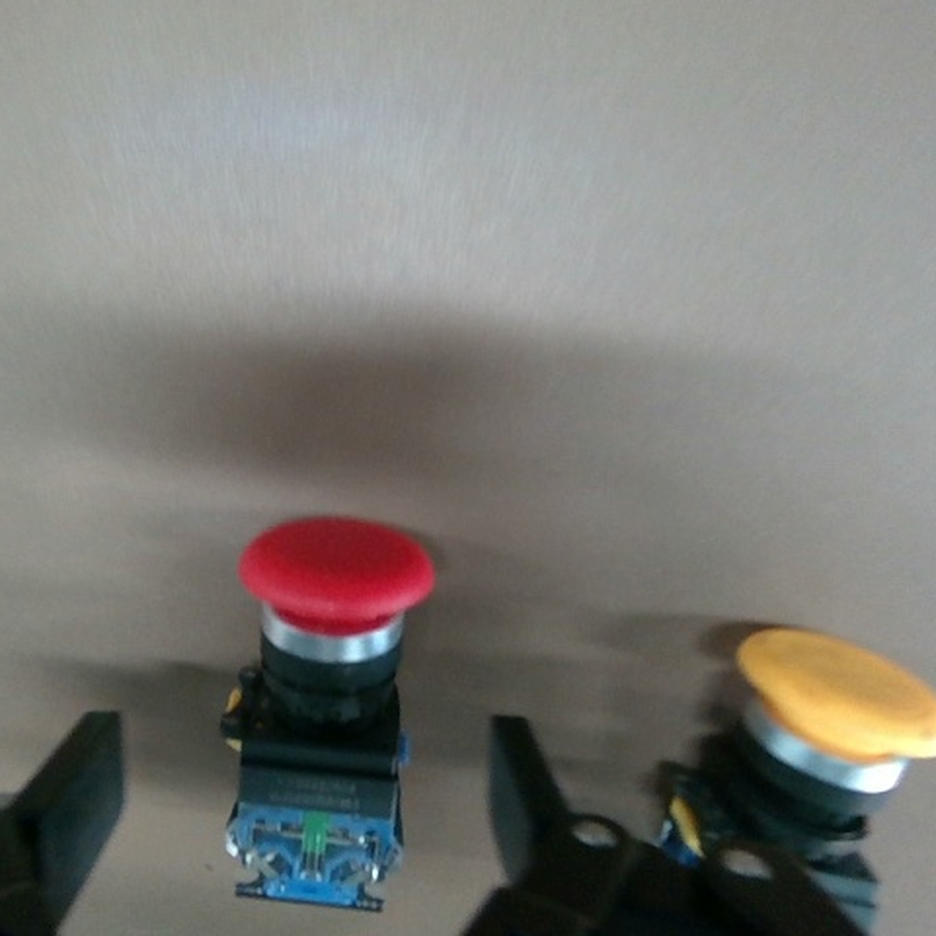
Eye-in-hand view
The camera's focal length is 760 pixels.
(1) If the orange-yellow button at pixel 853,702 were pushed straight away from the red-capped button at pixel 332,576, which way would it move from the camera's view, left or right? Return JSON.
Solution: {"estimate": "right"}
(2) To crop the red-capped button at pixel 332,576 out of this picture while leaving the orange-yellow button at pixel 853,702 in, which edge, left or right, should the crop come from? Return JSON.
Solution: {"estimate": "left"}
